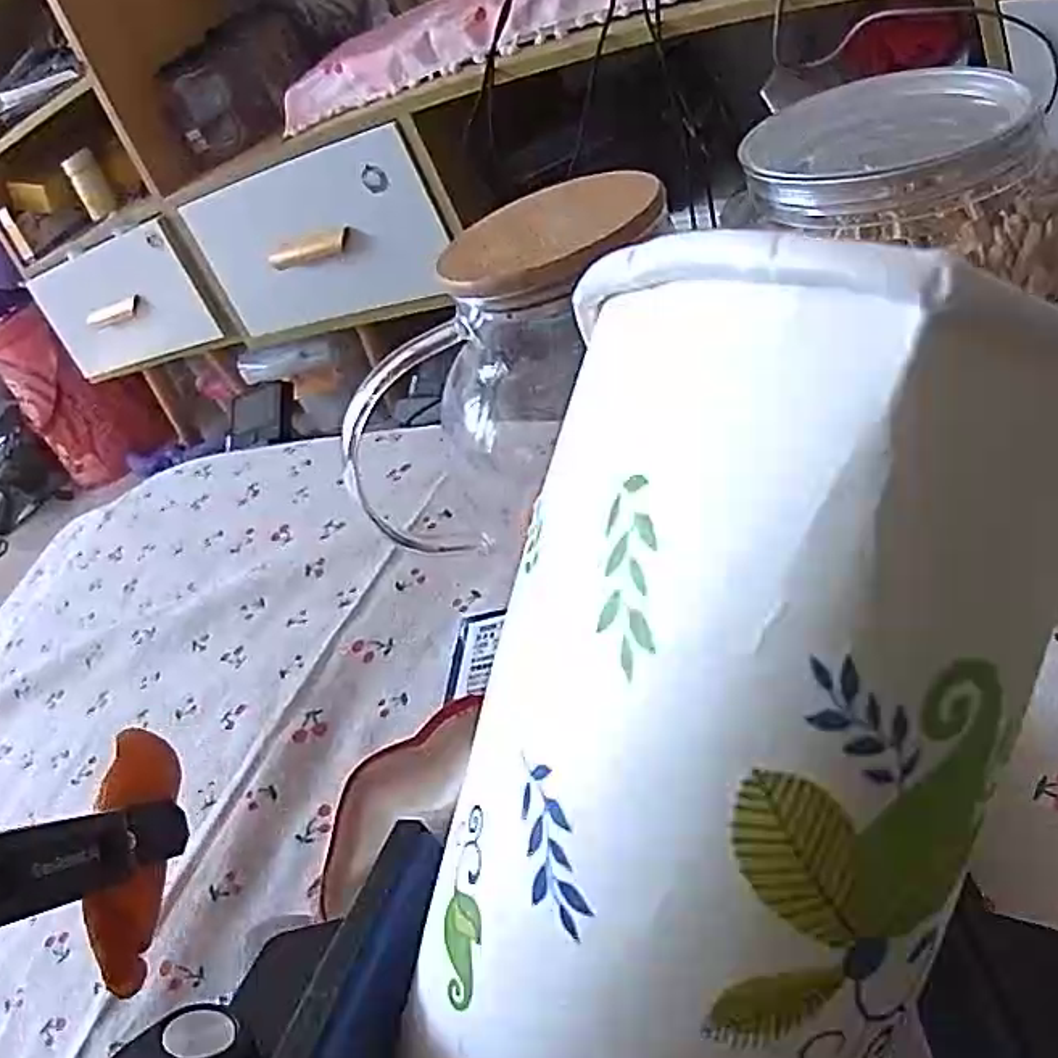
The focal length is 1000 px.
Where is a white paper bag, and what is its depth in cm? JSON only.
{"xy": [757, 707], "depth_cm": 7.4}
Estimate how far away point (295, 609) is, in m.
0.421
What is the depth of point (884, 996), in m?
0.079
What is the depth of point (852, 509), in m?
0.072
